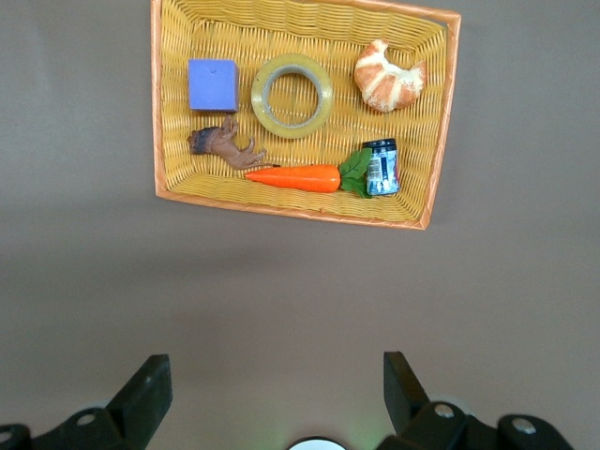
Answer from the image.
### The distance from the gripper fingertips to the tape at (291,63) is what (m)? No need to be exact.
approx 0.42 meters

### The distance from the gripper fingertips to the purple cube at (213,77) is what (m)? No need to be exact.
approx 0.41 meters

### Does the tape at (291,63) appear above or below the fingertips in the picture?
above

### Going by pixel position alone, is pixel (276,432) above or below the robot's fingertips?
below

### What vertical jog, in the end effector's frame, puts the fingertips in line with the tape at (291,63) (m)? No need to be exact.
up 0.24 meters

